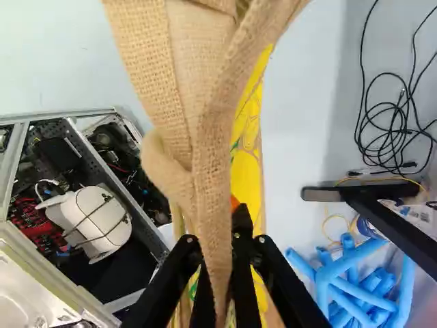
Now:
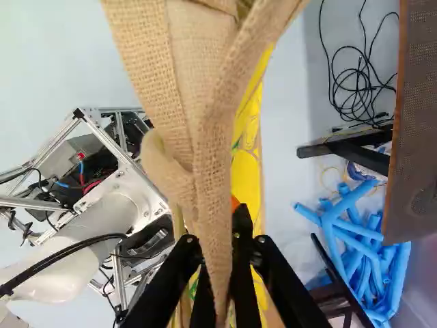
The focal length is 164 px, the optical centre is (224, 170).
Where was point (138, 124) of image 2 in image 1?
[73, 140]
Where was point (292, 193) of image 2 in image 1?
[288, 235]
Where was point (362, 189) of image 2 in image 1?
[369, 248]
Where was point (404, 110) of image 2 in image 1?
out of view
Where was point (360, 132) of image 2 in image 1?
[381, 180]
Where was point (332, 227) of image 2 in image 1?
[327, 287]
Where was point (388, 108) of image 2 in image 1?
[419, 159]
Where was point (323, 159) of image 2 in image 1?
[330, 206]
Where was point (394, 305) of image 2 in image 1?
out of view
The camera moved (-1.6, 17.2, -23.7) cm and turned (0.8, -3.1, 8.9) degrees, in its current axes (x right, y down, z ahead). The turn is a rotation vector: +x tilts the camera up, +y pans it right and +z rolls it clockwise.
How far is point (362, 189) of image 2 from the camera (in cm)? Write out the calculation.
In image 1: (369, 248)
Lens distortion: small
Corrected for the turn = (369, 248) rotated by (-0.8, 3.1, -8.9) degrees = (398, 230)
Parallax in y = 230 − 189 = 41 px
Pixels from centre = 230 − 170 = 60 px
Depth = (focal length × move down − pixels from centre × move ahead) ÷ parallax = (164 × 17.2 − 60 × (-23.7)) ÷ 41 = (2820.8 − (-1422)) ÷ 41 = 4242.8 ÷ 41 = 103.5 cm
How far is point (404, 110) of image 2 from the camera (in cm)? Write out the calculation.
In image 1: out of view, so can't triangulate
Depth by eye ≈ 34.6 cm
